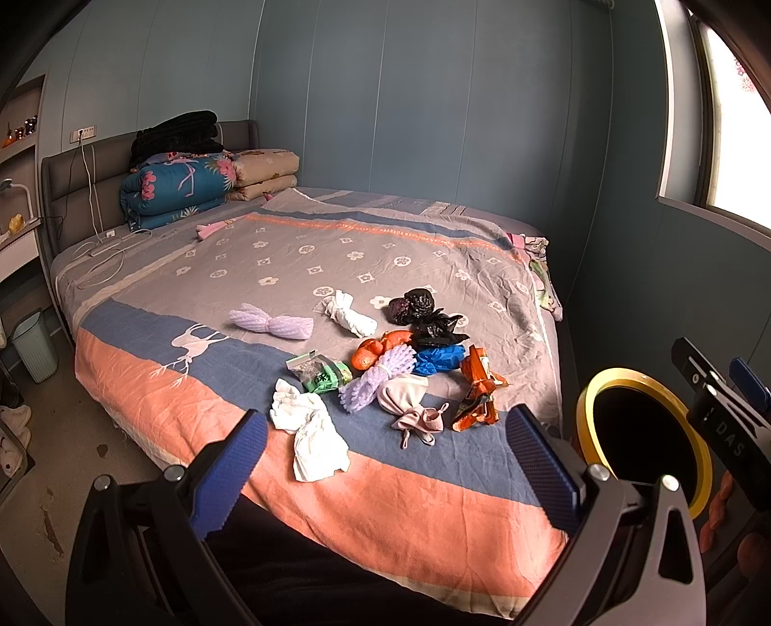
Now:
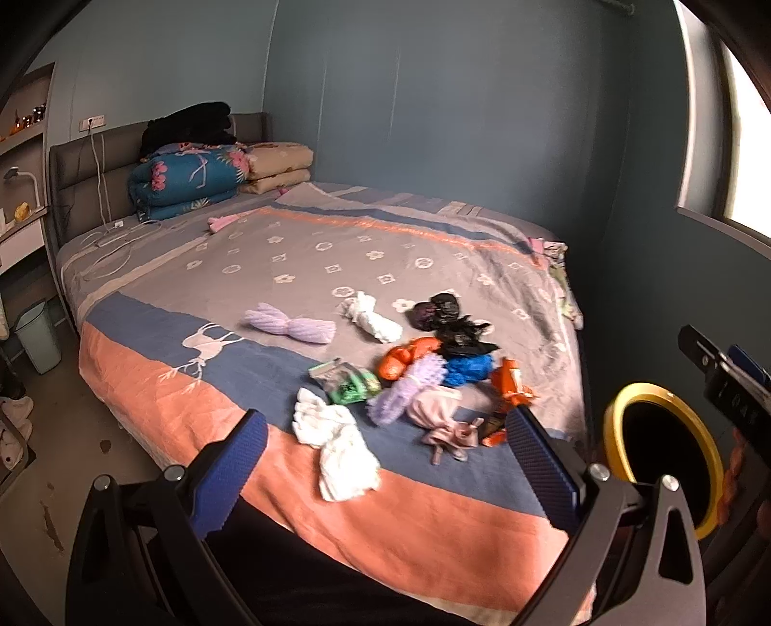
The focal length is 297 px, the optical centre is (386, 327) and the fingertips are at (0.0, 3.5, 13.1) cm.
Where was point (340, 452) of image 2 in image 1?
[311, 435]
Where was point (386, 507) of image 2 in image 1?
[354, 487]
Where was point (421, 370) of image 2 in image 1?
[392, 359]
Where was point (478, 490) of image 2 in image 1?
[446, 473]
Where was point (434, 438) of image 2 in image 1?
[402, 423]
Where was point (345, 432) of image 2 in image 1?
[316, 417]
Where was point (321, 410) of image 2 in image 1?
[295, 398]
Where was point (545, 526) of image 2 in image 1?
[518, 510]
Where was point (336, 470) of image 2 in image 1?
[307, 452]
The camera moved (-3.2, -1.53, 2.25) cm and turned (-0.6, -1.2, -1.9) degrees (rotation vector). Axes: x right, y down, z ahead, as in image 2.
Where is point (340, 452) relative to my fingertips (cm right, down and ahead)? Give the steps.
Match in image 1: (311, 435)
Lens distortion: too large to triangulate
Depth by eye ≈ 28.0 cm
Right of the camera ≈ -4.6 cm
Down from the camera ≈ 12.7 cm
Offset = (right, down, depth) - fingertips = (-4.6, 12.7, 28.0) - (0.0, 3.5, 13.1) = (-4.6, 9.2, 14.9) cm
Between the fingers? no
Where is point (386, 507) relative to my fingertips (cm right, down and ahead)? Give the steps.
Match in image 1: (354, 487)
Lens distortion: too large to triangulate
Depth by eye ≈ 25.4 cm
Right of the camera ≈ 0.0 cm
Down from the camera ≈ 17.7 cm
Offset = (right, down, depth) - fingertips = (0.0, 17.7, 25.4) - (0.0, 3.5, 13.1) = (0.0, 14.2, 12.3) cm
Between the fingers? no
